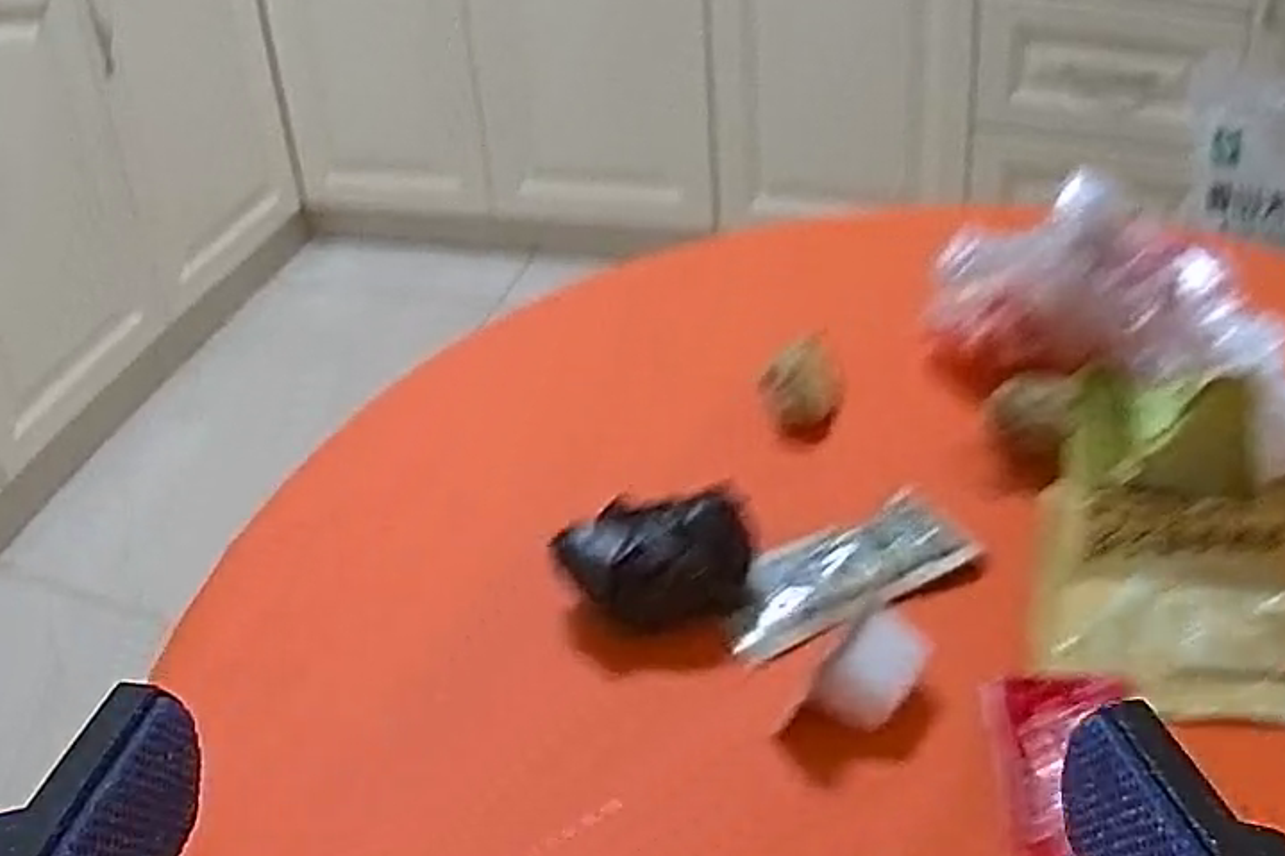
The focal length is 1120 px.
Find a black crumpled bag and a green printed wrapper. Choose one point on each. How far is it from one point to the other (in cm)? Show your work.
Black crumpled bag: pixel (651, 551), depth ≈ 36.9 cm
Green printed wrapper: pixel (853, 556), depth ≈ 39.2 cm
Offset in the image plane ≈ 7.4 cm
Depth offset = 39.2 - 36.9 = 2.3 cm
Distance = √(offset in the image plane² + depth offset²) = √(7.4² + 2.3²) = 7.7 cm
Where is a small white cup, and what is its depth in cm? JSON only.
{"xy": [873, 667], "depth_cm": 33.2}
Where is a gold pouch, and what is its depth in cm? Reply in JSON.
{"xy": [1187, 576], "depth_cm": 34.9}
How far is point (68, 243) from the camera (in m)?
1.53
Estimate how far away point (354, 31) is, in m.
1.86
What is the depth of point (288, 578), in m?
0.40
